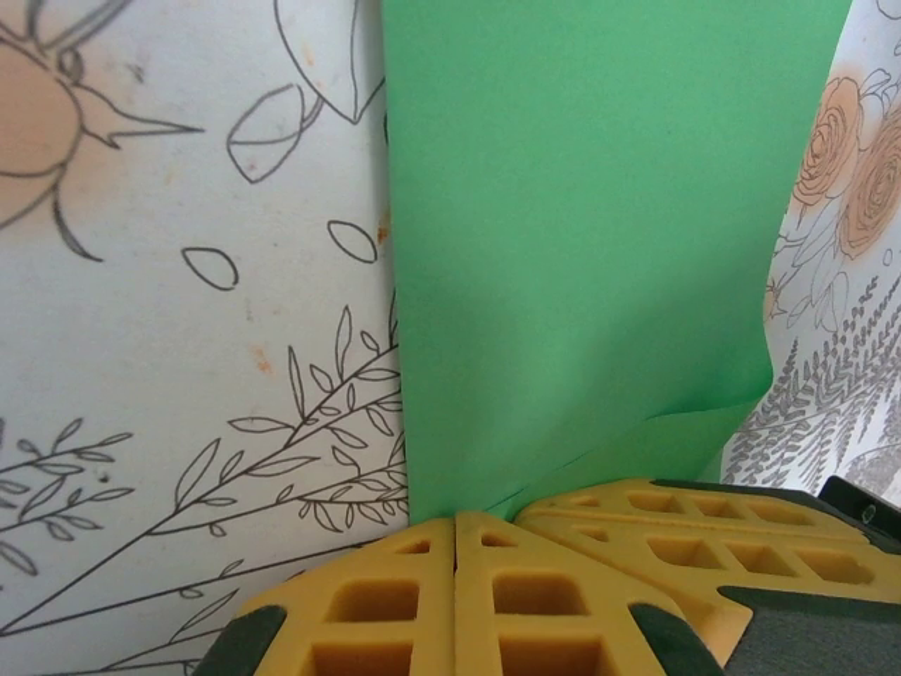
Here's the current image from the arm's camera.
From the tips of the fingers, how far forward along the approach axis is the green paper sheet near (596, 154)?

0.013 meters.

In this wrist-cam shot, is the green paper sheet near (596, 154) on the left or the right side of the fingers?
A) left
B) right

B

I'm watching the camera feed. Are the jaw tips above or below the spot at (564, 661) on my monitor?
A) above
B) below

A

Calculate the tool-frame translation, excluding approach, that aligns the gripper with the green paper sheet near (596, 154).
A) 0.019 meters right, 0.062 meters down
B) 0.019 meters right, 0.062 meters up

B

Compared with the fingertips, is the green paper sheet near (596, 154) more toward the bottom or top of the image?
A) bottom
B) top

B

